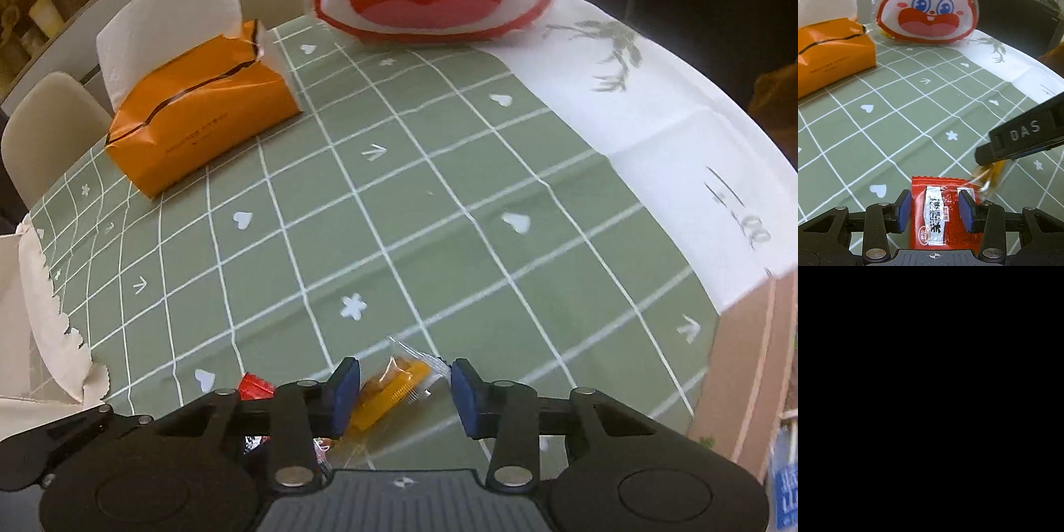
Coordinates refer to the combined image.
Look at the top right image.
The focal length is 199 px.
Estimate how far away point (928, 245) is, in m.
0.122
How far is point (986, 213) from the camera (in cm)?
10.1
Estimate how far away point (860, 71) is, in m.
0.270
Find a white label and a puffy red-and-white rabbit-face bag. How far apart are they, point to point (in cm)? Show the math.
White label: at (941, 217), depth ~ 13.5 cm
Puffy red-and-white rabbit-face bag: at (928, 13), depth ~ 30.2 cm
Offset in the image plane ~ 29.5 cm
Depth offset = 30.2 - 13.5 = 16.7 cm
Distance = sqrt(offset in the image plane**2 + depth offset**2) = sqrt(29.5**2 + 16.7**2) = 33.9 cm
